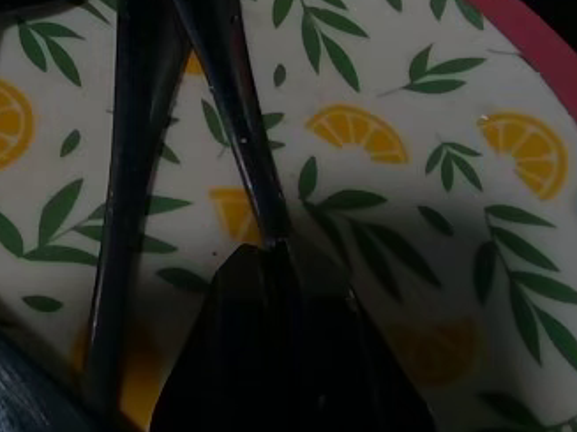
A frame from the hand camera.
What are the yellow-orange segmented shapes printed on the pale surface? Citrus fruit slices
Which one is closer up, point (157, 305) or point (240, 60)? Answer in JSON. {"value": "point (157, 305)"}
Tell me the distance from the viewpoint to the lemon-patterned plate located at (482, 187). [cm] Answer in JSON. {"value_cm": 14.3}
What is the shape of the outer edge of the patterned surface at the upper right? Curved
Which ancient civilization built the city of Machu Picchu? Machu Picchu was built by the Inca civilization.
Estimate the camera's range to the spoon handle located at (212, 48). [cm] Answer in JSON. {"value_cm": 12.9}
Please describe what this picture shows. A dimly lit view shows dark gripper fingers and slender metallic utensils over a pale surface decorated with citrus slices and green leaves, with a reddish-pink edge at the upper right.
